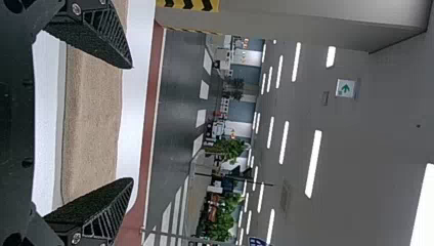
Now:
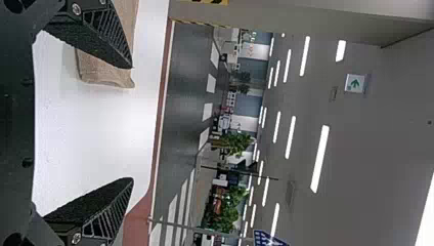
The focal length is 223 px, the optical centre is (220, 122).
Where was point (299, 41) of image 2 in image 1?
[290, 47]
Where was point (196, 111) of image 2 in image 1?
[189, 117]
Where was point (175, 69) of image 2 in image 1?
[167, 76]
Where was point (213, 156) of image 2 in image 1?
[207, 162]
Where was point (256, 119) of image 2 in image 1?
[250, 125]
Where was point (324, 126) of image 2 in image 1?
[317, 131]
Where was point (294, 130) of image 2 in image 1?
[287, 135]
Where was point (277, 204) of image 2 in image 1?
[273, 210]
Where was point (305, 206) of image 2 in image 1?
[300, 211]
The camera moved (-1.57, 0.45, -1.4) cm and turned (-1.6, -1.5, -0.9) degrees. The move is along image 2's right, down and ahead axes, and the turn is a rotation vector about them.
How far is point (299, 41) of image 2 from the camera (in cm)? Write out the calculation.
Same point in image 1: (290, 47)
Lens distortion: small
Without the rotation = (290, 47) rotated by (1.6, 1.5, 0.9) degrees = (298, 40)
Parallax in x = 298 − 299 = -1 px, too small to triangulate
Estimated depth ≈ 729.3 cm
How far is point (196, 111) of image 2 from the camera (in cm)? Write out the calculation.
Same point in image 1: (189, 117)
Lens distortion: small
Without the rotation = (189, 117) rotated by (1.6, 1.5, 0.9) degrees = (195, 110)
Parallax in x = 195 − 196 = -1 px, too small to triangulate
Estimated depth ≈ 570.6 cm
